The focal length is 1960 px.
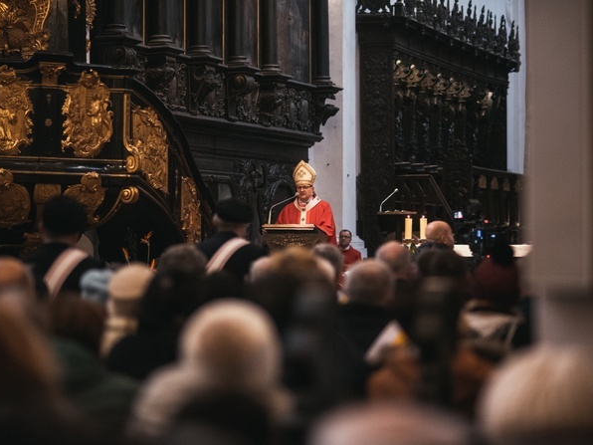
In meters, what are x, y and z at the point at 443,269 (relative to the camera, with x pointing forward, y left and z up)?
(11.53, -0.86, -0.27)

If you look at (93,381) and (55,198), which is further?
(55,198)

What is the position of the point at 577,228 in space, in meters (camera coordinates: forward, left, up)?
(6.42, -0.92, -0.02)

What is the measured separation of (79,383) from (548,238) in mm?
1640

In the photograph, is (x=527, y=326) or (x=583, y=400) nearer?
(x=583, y=400)

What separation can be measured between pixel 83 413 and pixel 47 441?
110 centimetres

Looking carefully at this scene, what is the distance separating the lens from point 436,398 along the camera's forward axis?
19.4 feet

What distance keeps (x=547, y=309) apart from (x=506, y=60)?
45.9 metres

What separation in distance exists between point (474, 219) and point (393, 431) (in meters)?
32.7

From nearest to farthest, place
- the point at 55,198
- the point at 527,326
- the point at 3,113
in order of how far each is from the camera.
the point at 527,326, the point at 55,198, the point at 3,113

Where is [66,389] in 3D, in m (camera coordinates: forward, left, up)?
(6.46, 0.76, -0.55)

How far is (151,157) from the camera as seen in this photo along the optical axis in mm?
20564

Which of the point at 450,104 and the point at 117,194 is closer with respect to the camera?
the point at 117,194

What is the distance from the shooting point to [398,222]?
95.5 ft

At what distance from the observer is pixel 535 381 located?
4.37 meters

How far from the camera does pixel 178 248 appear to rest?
11.3 metres

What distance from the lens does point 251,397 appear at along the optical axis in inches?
191

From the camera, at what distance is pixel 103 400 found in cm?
658

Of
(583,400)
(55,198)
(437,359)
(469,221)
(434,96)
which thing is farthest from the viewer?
(434,96)

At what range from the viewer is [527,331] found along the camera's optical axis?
31.3 feet

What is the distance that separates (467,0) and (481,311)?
42134 mm

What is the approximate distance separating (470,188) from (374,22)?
4307mm

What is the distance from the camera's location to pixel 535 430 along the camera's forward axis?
13.7ft
